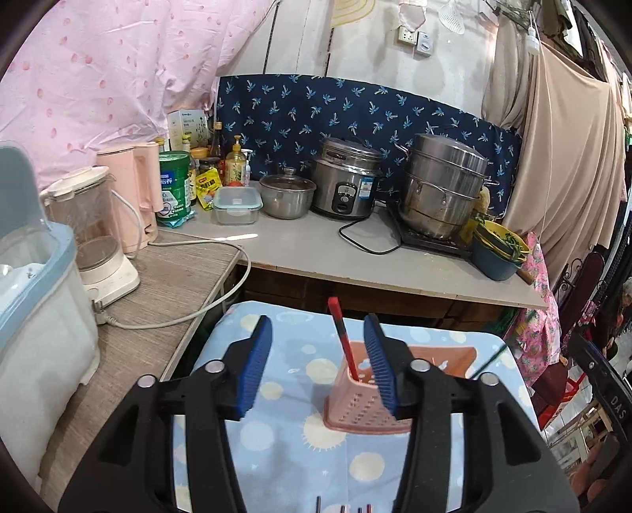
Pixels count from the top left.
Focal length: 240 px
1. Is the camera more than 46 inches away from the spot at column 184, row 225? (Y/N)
N
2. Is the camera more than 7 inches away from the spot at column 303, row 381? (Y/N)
Y
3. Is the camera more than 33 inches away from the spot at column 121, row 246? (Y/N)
N
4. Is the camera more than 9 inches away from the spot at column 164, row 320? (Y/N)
Y
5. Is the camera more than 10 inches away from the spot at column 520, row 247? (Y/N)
Y
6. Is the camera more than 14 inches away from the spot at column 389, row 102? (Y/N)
Y
